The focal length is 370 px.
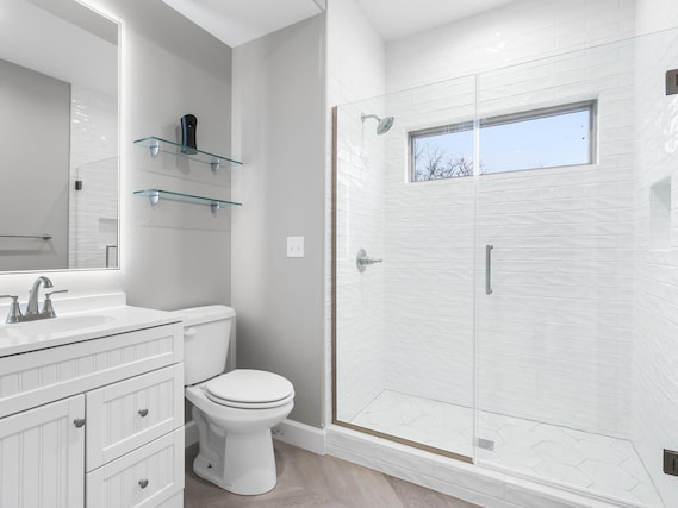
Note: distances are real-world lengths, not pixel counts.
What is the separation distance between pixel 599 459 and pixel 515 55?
7.75ft

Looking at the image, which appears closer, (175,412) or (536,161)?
(175,412)

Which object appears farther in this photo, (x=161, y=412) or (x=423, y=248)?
(x=423, y=248)

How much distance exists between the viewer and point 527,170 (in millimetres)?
2058

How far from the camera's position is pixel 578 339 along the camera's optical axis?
77.8 inches

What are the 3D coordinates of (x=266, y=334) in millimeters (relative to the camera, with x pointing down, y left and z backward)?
(484, 438, -2195)

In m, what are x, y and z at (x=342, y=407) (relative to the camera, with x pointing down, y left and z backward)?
(0.88, -0.02, -2.13)

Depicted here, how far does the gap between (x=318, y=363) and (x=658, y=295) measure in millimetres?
1583

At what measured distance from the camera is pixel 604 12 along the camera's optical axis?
2.23 metres

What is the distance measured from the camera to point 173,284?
195 cm

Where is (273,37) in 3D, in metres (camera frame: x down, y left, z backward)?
(-1.28, 0.39, -2.17)

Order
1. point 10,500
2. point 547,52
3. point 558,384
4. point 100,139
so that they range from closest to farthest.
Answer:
point 10,500, point 100,139, point 558,384, point 547,52

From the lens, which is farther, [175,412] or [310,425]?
[310,425]

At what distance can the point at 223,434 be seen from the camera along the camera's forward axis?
5.81ft

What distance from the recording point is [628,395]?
6.25 feet

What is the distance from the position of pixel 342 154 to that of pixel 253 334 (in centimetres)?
121

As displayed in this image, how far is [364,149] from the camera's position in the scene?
2.30 m

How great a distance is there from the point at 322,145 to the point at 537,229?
124cm

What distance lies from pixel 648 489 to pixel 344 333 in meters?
1.46

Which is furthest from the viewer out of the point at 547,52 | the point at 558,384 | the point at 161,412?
the point at 547,52

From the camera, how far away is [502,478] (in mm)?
1605

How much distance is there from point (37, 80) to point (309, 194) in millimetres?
1269

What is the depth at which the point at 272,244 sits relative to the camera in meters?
2.18
